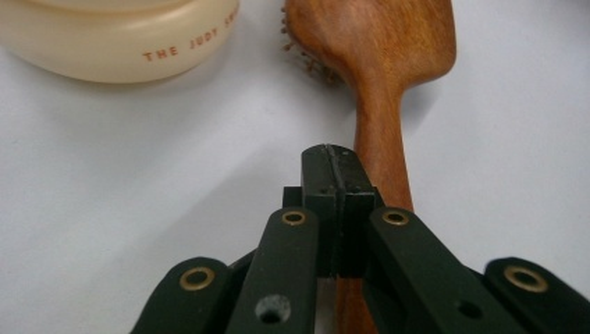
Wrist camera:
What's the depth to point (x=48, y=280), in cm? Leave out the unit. 9.1
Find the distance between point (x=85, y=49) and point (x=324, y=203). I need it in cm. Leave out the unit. 9.7
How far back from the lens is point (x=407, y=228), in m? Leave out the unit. 0.068
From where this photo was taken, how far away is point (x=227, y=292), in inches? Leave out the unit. 2.2
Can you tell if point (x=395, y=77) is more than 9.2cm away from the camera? yes
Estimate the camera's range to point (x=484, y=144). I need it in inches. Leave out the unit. 6.4
